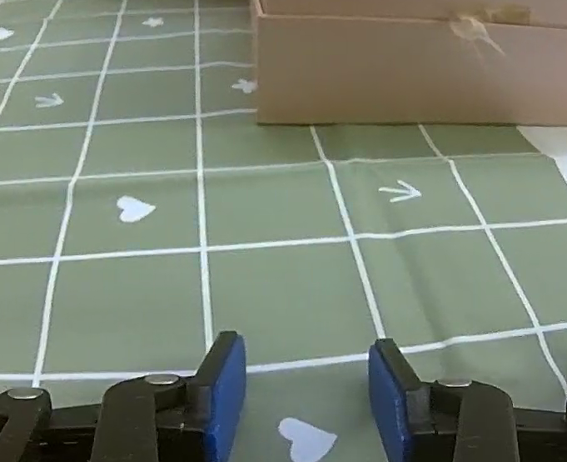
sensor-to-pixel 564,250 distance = 0.209 m
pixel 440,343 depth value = 0.177 m
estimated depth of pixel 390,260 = 0.204 m
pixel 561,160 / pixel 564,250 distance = 0.065 m
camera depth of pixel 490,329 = 0.181 m
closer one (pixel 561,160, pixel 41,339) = pixel 41,339
